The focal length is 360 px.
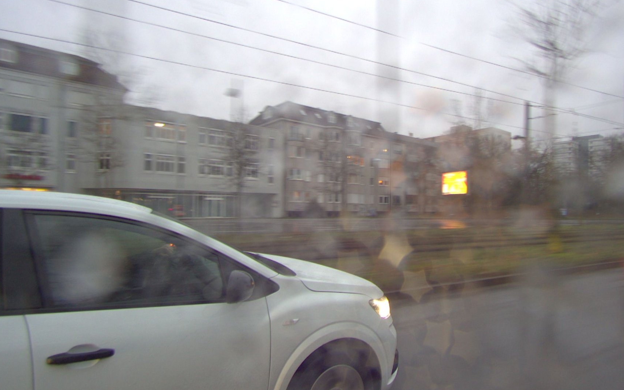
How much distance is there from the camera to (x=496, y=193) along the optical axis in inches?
1944

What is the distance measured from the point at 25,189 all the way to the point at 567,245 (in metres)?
43.3

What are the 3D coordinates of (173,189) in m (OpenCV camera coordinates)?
(-14.82, -0.59, 39.11)

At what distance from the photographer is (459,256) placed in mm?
8736

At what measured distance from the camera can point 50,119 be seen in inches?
1449

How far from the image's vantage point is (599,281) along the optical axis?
22.1 feet

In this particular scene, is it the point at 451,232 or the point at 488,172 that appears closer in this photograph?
the point at 451,232

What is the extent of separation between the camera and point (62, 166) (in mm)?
37338

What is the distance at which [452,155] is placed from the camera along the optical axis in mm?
57191

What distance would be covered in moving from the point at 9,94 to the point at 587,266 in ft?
148

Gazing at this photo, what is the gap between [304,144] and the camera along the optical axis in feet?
168

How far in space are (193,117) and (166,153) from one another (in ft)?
16.0

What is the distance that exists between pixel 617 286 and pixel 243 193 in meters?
40.3

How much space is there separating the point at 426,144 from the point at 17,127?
60516mm

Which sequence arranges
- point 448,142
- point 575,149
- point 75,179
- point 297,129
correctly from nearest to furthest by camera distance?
point 575,149
point 75,179
point 297,129
point 448,142

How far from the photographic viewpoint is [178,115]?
38983mm

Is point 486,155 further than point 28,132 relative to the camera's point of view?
Yes

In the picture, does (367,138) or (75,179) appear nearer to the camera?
(75,179)

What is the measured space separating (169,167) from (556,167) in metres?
39.0

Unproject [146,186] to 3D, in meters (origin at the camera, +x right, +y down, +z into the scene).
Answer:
(-16.86, -0.81, 37.45)

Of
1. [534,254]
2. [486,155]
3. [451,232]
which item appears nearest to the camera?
[534,254]

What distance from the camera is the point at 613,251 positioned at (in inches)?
370

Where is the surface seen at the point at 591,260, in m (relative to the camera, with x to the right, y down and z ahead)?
(6.65, 1.49, 8.39)
